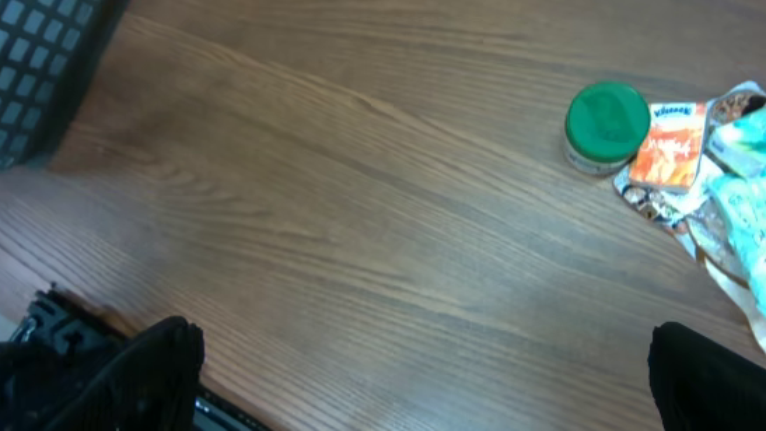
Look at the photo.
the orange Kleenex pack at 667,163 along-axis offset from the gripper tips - 28 centimeters.
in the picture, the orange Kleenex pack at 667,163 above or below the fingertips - Above.
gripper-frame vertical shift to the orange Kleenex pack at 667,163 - Down: 8 centimeters.
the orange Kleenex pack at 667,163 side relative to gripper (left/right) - Right.
